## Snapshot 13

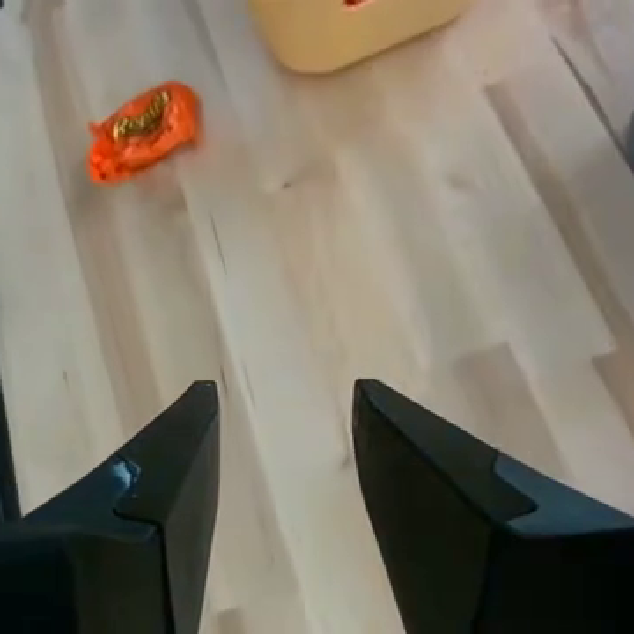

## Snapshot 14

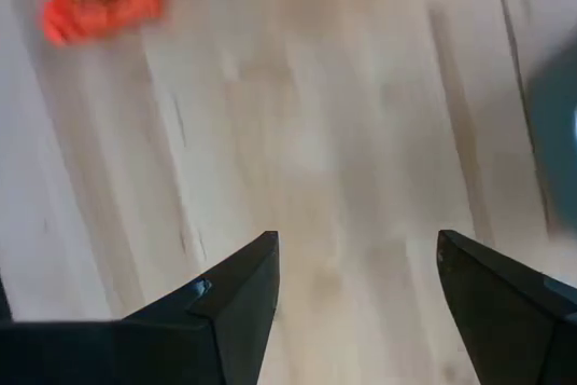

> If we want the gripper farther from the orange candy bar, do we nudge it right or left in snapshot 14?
right
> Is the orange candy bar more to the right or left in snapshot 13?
left
